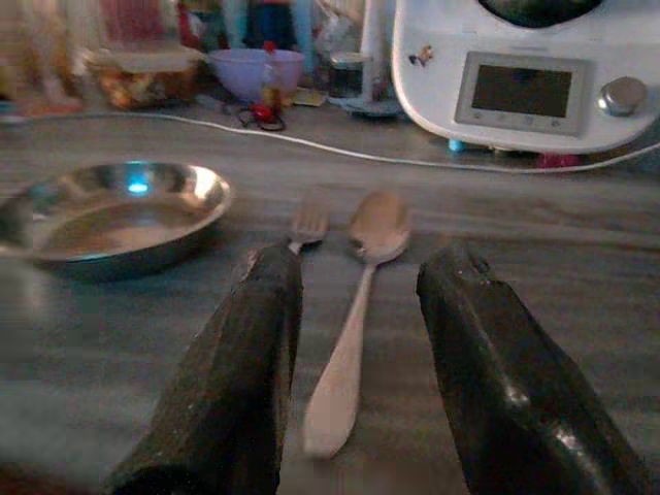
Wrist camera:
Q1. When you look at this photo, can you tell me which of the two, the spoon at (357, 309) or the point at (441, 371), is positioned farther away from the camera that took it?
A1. The spoon at (357, 309)

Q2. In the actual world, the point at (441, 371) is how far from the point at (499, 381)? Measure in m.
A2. Approx. 0.024 metres

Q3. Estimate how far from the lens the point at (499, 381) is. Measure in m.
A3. Approx. 0.060 metres

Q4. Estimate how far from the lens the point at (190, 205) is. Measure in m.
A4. Approx. 0.293 metres

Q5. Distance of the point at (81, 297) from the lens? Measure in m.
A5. Approx. 0.225 metres

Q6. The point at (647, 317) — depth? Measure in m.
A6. Approx. 0.225 metres

